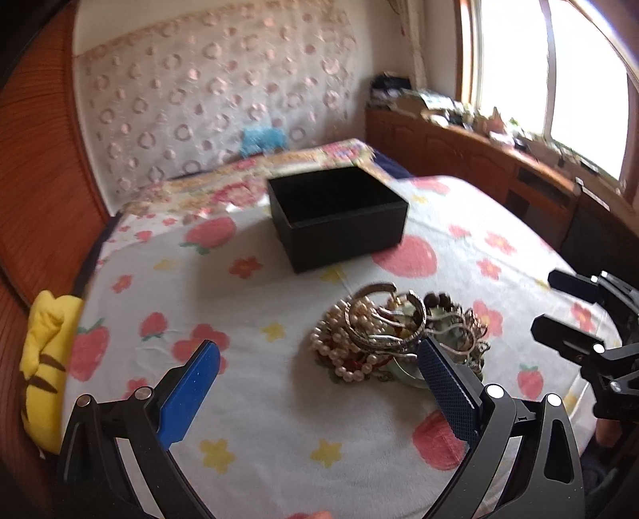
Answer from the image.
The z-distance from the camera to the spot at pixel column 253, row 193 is 40 inches.
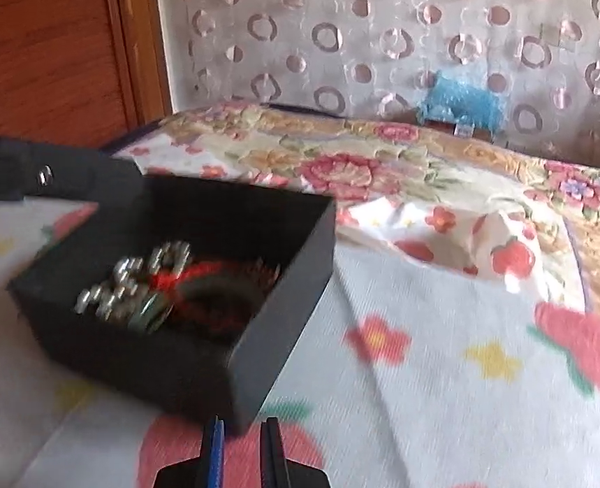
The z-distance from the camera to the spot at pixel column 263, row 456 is 4 inches.
